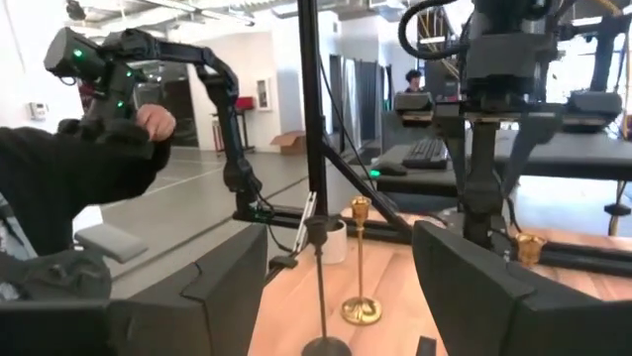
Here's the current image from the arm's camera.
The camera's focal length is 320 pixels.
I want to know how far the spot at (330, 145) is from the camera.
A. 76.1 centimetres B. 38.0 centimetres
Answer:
A
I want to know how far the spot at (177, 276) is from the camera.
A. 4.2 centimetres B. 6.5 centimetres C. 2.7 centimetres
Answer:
B
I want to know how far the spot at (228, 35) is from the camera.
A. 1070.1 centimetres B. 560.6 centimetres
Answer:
B
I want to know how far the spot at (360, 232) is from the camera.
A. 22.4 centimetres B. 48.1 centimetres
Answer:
B
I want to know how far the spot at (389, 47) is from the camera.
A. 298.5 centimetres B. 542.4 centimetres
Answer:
B
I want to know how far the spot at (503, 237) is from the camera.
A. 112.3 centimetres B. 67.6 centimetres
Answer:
B
